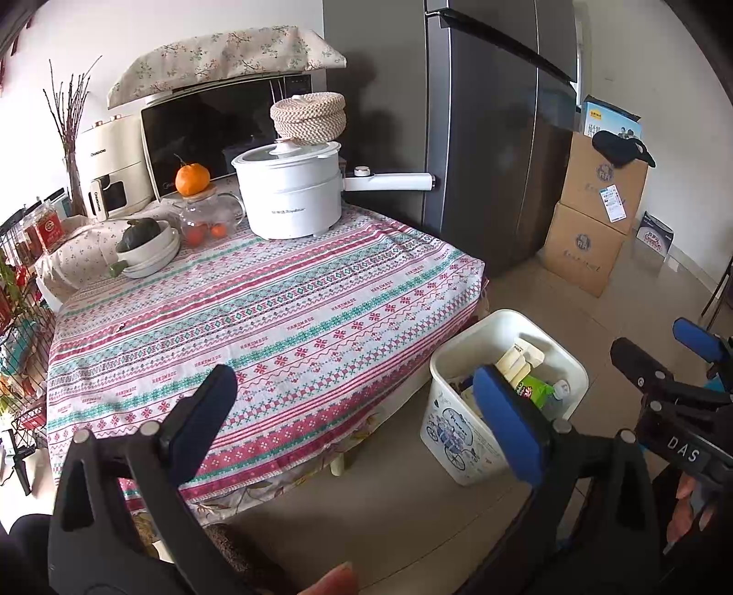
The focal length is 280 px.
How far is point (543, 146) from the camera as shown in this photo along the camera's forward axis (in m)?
0.709

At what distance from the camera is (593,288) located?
0.846 m

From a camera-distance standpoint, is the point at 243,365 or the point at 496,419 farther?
the point at 243,365

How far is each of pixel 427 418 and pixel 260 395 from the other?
1.020 ft

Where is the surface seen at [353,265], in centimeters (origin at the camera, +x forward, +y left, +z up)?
(49.6, 0.1, 4.1)

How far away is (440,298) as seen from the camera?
1.325 ft

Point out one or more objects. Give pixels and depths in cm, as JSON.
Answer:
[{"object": "microwave", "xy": [220, 133], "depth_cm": 55.7}, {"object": "white electric pot", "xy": [293, 192], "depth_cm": 49.4}, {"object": "patterned tablecloth", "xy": [257, 316], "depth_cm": 40.4}, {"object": "white trash bin", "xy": [467, 348], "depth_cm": 44.7}]

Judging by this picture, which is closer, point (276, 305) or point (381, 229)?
point (276, 305)

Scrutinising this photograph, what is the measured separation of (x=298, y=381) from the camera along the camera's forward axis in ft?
1.025

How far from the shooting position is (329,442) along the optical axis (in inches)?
11.09

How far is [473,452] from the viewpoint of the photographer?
34.6 cm

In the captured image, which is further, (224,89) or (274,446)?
(224,89)

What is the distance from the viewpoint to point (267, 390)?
30.1 centimetres

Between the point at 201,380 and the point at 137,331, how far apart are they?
189mm

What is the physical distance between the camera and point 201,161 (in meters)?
0.571

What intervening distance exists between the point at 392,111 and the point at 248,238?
487mm

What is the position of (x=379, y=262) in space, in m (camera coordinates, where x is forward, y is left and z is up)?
(0.500, -0.044, 0.047)

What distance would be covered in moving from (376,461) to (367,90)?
3.084ft
